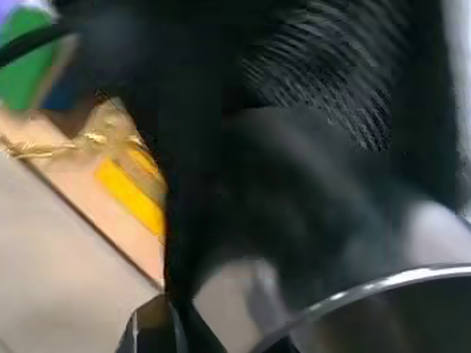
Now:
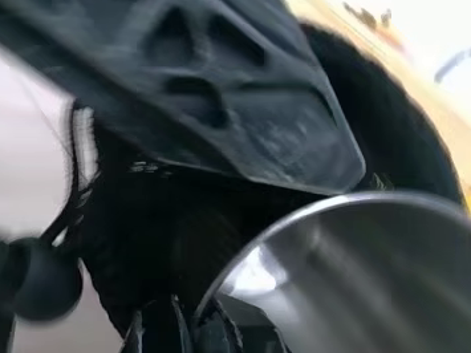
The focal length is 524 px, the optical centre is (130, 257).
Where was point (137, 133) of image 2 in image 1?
moved
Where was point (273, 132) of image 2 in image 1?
moved
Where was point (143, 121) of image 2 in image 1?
moved
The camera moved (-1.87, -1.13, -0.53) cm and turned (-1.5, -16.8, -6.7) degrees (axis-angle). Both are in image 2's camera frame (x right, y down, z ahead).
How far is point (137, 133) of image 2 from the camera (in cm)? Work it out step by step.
Same point in image 1: it moved, so can't triangulate
Depth ~ 7.0 cm
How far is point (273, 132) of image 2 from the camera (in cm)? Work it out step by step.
Same point in image 1: it moved, so can't triangulate
Depth ~ 7.4 cm
